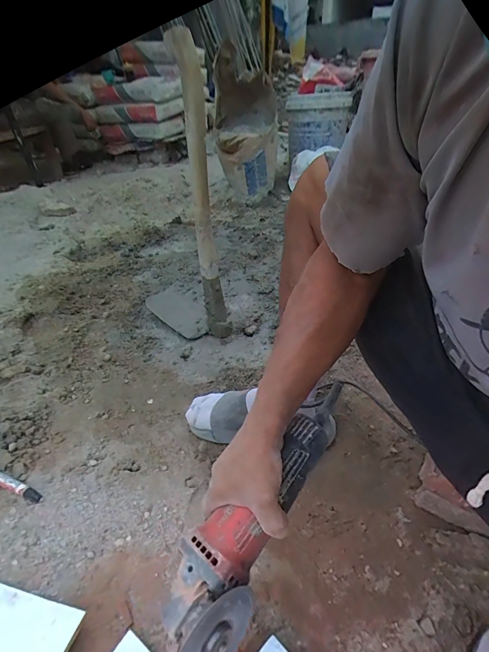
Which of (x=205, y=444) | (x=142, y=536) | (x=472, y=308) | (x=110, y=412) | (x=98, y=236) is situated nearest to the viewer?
(x=472, y=308)

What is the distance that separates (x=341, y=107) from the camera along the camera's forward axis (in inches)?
62.93

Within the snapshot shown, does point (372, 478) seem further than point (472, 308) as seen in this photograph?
Yes

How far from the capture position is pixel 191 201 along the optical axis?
5.389ft

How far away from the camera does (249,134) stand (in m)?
1.420

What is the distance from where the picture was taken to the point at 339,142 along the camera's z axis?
5.320 feet

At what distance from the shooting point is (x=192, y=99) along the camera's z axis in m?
0.635

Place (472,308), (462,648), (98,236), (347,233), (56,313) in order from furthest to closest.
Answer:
1. (98,236)
2. (56,313)
3. (462,648)
4. (347,233)
5. (472,308)

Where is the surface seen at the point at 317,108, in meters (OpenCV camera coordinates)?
(0.333, -0.992, 1.574)

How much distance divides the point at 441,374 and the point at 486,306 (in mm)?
170

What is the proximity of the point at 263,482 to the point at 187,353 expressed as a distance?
0.525 metres

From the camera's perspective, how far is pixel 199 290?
104.2 cm

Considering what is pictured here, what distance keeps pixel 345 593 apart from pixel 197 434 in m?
0.317

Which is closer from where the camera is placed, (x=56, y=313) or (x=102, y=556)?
(x=102, y=556)

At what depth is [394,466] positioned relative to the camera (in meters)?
0.550

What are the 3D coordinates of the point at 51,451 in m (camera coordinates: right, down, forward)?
(-0.336, 0.218, 0.600)

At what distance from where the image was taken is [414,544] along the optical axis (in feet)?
1.519

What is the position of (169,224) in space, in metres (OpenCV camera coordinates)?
(-0.316, -0.428, 1.458)

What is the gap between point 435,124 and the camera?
20.2 cm

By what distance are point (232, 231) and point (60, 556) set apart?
1.141 m

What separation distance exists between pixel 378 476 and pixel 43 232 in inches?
63.67

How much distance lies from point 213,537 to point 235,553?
25mm

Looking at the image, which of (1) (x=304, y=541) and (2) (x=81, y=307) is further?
(2) (x=81, y=307)
